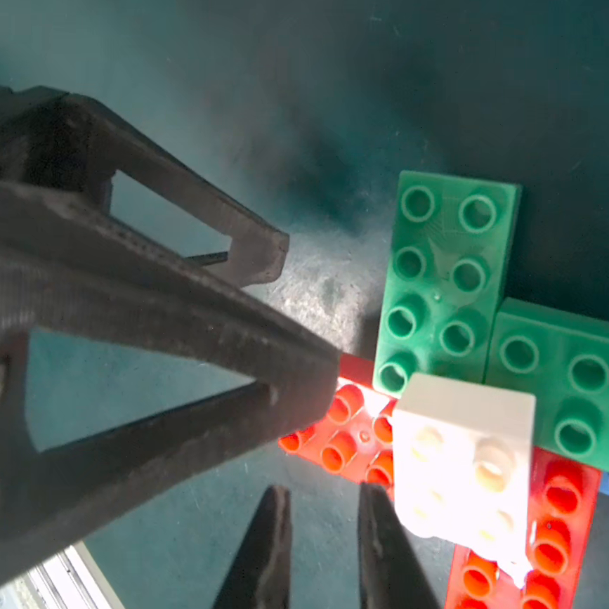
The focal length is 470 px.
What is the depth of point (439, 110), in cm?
17.2
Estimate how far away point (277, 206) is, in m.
0.208
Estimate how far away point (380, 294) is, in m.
0.188
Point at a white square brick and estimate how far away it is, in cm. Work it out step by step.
Location: (462, 425)
Edges: (394, 465), (530, 472)
Apparent size = √((530 − 394)² + (472 − 465)²) = 136 px
Actual size ≈ 3.3 cm
Distance from the camera = focal length × actual size / apparent size = 470 × 3.3 / 136 = 11.4 cm
